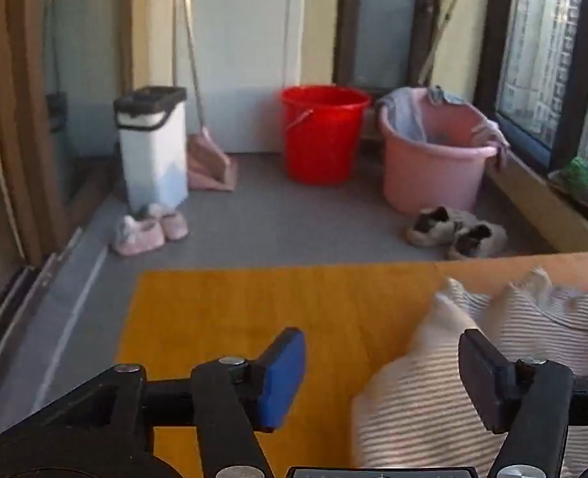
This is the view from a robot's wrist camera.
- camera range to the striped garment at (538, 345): 0.30 m.
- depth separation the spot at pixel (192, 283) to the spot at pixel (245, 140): 1.55 m.
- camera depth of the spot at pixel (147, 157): 1.40 m.
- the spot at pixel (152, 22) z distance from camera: 1.66 m.
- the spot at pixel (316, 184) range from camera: 1.75 m.
